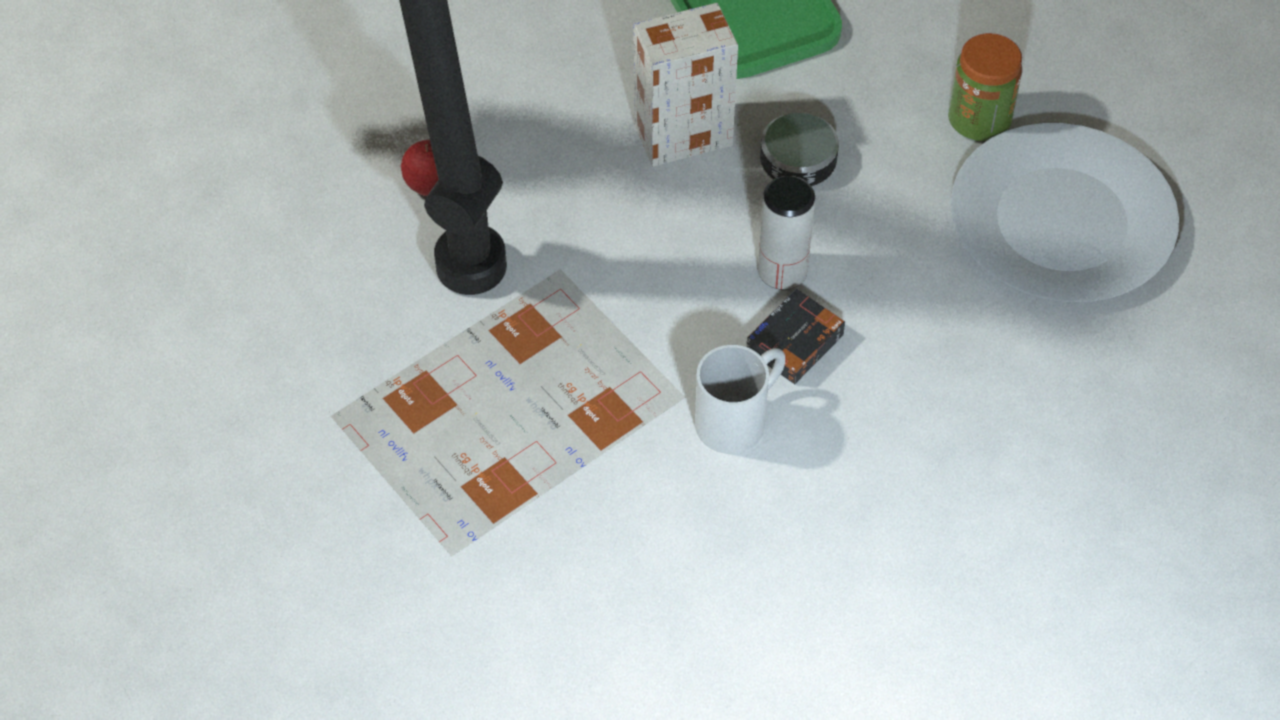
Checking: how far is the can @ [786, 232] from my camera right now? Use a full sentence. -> From where the picture was taken, the can @ [786, 232] is about 2.27 meters away.
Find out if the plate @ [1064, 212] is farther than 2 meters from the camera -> yes
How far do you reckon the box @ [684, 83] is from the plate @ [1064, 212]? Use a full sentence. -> Taking depth into account, the box @ [684, 83] and the plate @ [1064, 212] are 0.44 meters apart.
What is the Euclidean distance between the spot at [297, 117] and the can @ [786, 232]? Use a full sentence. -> The spot at [297, 117] and the can @ [786, 232] are 0.59 meters apart.
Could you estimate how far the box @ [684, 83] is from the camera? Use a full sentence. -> The box @ [684, 83] has a depth from the camera of 2.36 meters.
